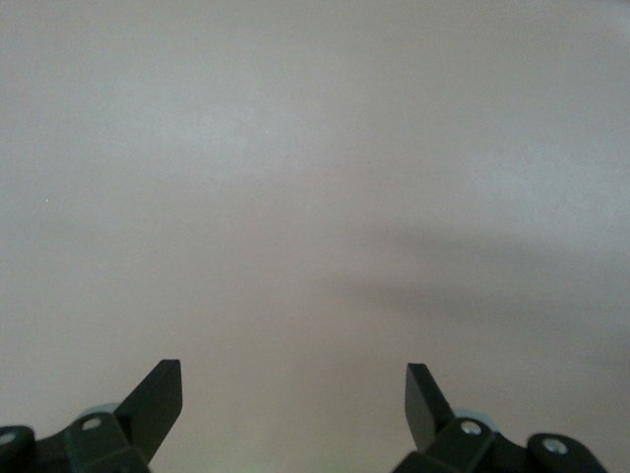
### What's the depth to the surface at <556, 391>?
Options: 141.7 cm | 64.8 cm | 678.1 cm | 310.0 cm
64.8 cm

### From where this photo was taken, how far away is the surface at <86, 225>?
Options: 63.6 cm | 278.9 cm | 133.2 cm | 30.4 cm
63.6 cm

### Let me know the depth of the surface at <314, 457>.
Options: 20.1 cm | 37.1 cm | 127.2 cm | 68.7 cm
68.7 cm

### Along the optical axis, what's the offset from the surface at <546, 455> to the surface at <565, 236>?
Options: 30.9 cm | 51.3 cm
51.3 cm

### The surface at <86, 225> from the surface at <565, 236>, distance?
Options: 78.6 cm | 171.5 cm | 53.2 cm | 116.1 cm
78.6 cm

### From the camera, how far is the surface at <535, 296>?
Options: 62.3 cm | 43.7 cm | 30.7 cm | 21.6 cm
62.3 cm

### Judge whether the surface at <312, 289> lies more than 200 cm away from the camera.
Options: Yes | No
No

